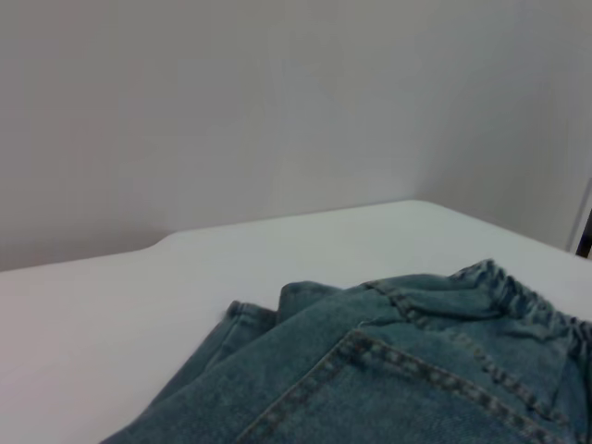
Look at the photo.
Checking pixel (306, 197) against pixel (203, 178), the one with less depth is pixel (203, 178).
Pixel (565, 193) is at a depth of 1144 mm.
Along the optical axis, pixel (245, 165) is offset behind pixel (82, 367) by 226 mm.
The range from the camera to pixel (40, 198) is 386 mm.
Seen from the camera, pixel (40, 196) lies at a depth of 385 mm.
